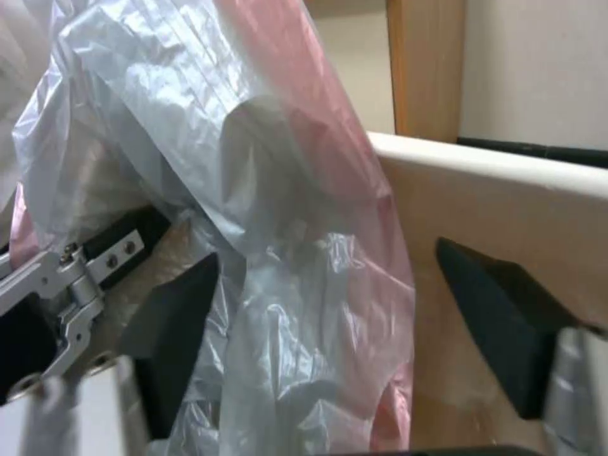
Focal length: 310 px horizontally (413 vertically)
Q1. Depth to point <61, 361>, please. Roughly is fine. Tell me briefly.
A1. Approximately 140 mm.

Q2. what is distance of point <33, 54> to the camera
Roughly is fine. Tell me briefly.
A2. Roughly 365 mm.

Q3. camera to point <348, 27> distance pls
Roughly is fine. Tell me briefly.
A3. 274 mm from the camera.

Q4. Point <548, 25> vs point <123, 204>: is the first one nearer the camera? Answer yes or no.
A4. No.

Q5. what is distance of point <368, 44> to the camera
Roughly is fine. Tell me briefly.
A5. I'd estimate 276 mm.

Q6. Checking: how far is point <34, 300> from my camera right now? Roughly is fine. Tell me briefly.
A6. Depth: 134 mm.

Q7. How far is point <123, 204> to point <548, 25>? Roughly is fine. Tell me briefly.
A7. Approximately 630 mm.

